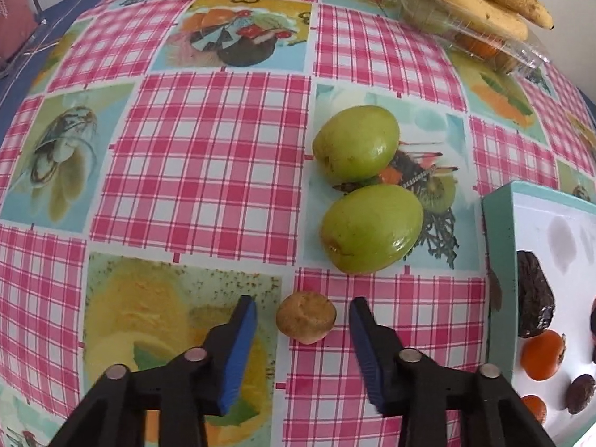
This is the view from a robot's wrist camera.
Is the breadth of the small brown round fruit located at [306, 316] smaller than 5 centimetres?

yes

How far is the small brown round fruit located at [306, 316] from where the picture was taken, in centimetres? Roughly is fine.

11 centimetres

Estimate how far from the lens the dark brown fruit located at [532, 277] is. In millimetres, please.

123 millimetres

